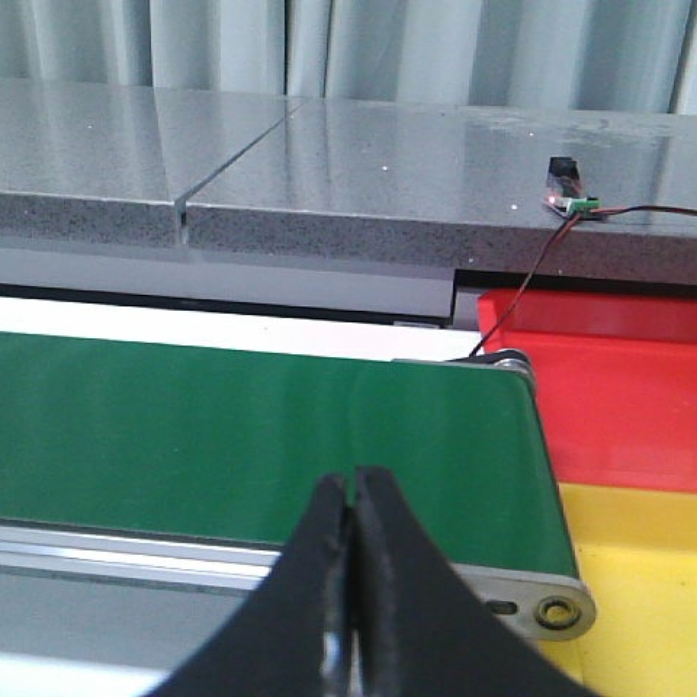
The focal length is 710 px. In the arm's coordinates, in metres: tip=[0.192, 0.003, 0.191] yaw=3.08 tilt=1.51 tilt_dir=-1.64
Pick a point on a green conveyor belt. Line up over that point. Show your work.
Green conveyor belt: at (23, 427)
Spot straight below the gripper: below the image
Gap right in the image ≈ -0.150 m
Gap up in the image ≈ 0.189 m
Image right, in the arm's axes = (cos(yaw), sin(yaw)) = (cos(3.08), sin(3.08)) = (-0.998, 0.062)
Image up, in the arm's axes = (-sin(yaw), cos(yaw)) = (-0.062, -0.998)
Move = gap right * image right + gap up * image up = -0.150 * (-0.998, 0.062) + 0.189 * (-0.062, -0.998) = (0.138, -0.198) m
Target = tip + move = (0.192, 0.003) + (0.138, -0.198) = (0.330, -0.195) m
Length of the move = sqrt(0.138^2 + (-0.198)^2) = 0.241 m
Lined up before moving (within 0.02 m)? 0.241 >= 0.02, so no
